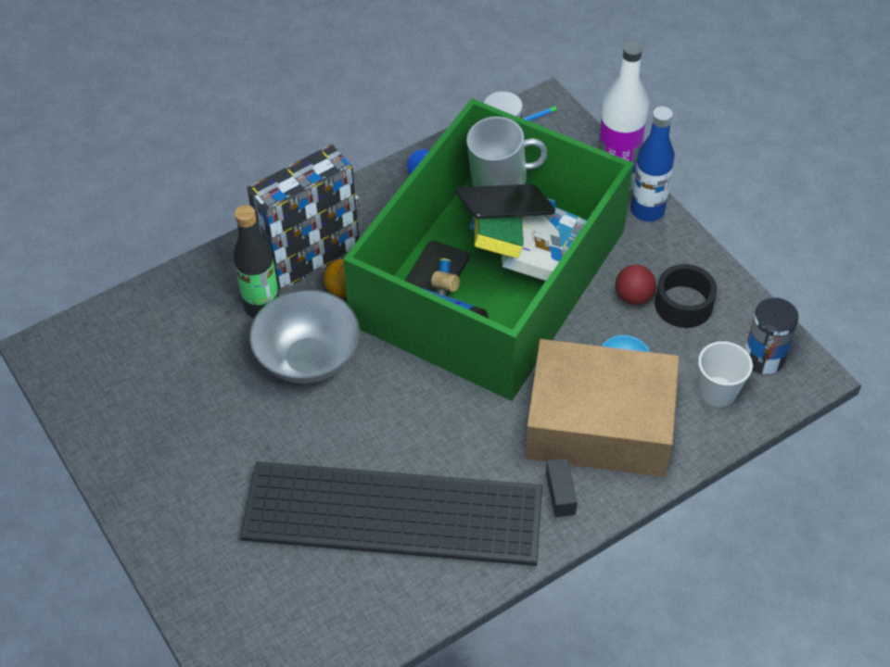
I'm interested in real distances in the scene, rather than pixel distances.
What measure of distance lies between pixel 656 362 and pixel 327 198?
58.0 centimetres

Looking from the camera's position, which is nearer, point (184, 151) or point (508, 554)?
point (508, 554)

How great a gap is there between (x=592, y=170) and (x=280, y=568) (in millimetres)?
824

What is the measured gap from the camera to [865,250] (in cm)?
358.3

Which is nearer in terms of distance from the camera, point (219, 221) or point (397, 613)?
point (397, 613)

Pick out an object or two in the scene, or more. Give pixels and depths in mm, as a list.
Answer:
- mug (500,144): 2376 mm

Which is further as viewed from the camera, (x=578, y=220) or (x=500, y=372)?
(x=578, y=220)

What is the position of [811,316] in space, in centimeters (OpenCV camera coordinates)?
(89.1, -4.2, 346.3)

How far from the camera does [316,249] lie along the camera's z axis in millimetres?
2343

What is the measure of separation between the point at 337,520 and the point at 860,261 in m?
1.95

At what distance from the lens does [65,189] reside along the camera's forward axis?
3.73m

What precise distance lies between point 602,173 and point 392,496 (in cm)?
64.5

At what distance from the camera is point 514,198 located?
90.41 inches

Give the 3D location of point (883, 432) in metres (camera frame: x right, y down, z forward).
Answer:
(1.006, 0.226, 3.266)

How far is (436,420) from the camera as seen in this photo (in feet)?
7.25

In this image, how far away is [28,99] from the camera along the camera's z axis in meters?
3.93

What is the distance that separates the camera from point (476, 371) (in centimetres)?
221.9

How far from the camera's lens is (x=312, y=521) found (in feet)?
6.86
